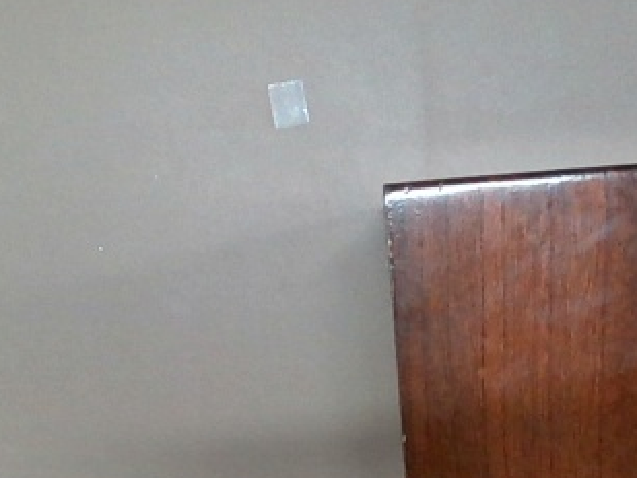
Could you estimate how far the surface at (308,159) is from the camera in cm? Tell me briefly.
56.2 centimeters from the camera.

how far away is the surface at (635,295) from the small pale tape square at (289,104)
In cm, please. Tell me briefly.
Best guess: 29.4 centimeters.

The small pale tape square at (289,104) — depth in cm? Tell me briefly.
56.3 centimeters from the camera.

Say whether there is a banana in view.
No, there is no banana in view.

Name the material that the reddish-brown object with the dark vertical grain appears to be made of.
Polished wood

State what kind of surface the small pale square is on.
A plain grey surface

